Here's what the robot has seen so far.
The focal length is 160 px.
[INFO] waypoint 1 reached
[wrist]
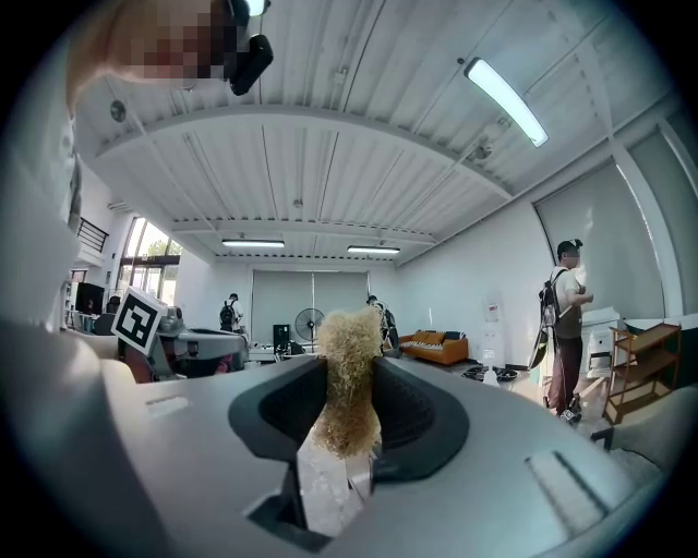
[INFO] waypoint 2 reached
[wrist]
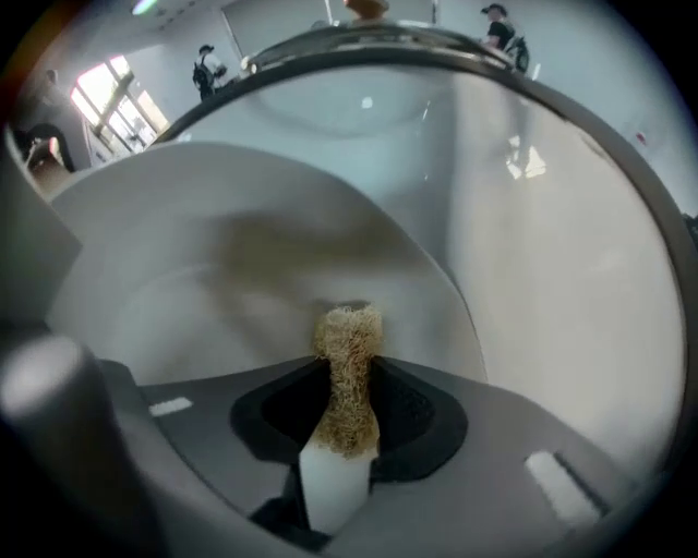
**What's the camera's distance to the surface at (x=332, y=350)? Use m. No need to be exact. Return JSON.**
{"value_m": 0.1}

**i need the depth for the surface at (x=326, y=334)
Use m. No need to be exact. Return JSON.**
{"value_m": 0.1}

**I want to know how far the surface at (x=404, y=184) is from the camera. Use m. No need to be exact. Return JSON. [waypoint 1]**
{"value_m": 2.0}

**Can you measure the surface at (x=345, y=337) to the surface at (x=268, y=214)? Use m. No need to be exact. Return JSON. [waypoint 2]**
{"value_m": 0.1}

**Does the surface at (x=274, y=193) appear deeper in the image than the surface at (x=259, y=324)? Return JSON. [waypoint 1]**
{"value": false}

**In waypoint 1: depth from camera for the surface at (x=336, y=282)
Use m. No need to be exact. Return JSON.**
{"value_m": 4.7}

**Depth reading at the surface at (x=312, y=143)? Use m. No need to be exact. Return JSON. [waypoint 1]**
{"value_m": 1.3}

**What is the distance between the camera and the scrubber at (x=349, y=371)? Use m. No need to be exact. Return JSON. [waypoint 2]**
{"value_m": 0.1}

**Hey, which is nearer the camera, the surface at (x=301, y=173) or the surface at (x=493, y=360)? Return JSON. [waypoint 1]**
{"value": "surface at (x=301, y=173)"}

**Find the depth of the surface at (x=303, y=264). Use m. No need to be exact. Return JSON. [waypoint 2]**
{"value_m": 0.1}

